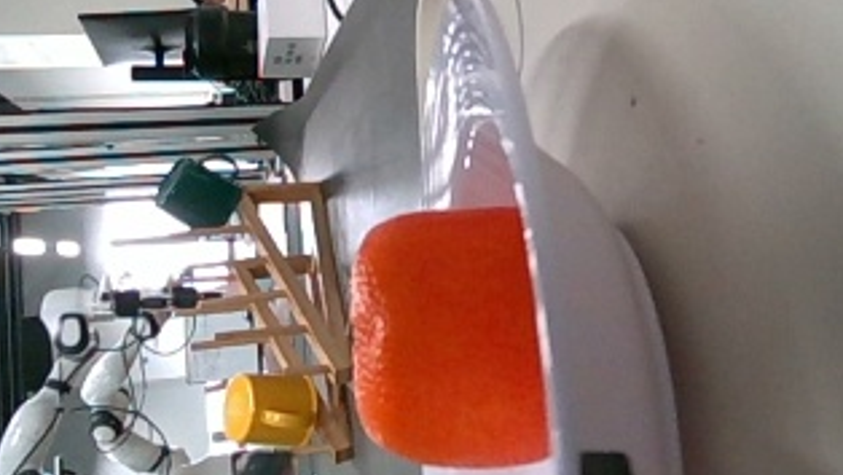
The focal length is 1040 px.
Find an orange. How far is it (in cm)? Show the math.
Location: (447, 312)
Edges: (437, 214), (455, 466)
Size in pixels = sqrt((455 - 437)**2 + (466 - 214)**2) = 253 px
Actual size ~ 6.0 cm
Depth = focal length * actual size / size in pixels = 1040 * 6.0 / 253 = 24.7 cm
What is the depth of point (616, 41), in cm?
24.8
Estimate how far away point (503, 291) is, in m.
0.238
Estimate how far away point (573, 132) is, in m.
0.282
